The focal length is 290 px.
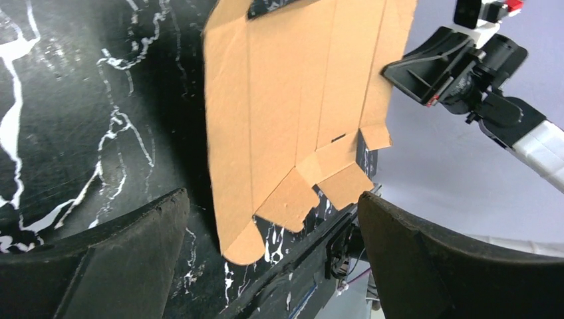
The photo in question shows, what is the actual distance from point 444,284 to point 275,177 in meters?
0.236

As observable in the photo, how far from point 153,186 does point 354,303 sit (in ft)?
2.192

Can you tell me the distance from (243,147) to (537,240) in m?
0.771

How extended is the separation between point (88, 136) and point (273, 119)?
152 mm

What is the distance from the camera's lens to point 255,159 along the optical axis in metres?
0.251

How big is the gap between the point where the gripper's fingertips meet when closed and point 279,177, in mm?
162

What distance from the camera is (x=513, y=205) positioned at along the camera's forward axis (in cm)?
65.5

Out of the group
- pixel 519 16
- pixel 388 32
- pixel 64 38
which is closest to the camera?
pixel 64 38

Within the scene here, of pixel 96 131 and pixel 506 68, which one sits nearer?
pixel 96 131

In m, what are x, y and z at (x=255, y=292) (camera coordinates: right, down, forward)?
(-0.022, 0.140, 0.307)

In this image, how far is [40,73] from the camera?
0.124m

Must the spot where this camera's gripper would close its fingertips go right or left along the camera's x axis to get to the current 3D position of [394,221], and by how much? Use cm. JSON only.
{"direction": "right", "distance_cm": 4.5}

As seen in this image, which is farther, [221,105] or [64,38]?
[221,105]

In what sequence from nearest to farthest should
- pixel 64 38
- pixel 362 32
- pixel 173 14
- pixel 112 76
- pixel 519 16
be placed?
pixel 64 38
pixel 112 76
pixel 173 14
pixel 362 32
pixel 519 16

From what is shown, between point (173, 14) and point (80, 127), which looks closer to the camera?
point (80, 127)

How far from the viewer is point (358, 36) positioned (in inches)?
12.46

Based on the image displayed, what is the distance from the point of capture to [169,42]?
17.8cm

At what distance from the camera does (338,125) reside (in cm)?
38.1

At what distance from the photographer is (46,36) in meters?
0.124

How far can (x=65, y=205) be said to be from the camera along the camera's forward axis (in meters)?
0.138

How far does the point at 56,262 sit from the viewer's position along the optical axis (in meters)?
0.060

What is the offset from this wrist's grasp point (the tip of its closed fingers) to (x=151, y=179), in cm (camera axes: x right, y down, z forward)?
(-7.5, -0.7, 2.9)

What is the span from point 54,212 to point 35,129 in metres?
0.039

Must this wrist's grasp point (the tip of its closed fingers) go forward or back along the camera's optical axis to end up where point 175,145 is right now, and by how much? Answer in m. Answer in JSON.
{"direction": "forward", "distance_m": 0.042}

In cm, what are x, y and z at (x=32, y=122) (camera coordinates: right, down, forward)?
(-10.6, -1.7, 12.4)

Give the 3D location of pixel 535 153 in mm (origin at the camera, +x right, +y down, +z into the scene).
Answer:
(372, -12, 408)

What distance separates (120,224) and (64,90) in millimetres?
81
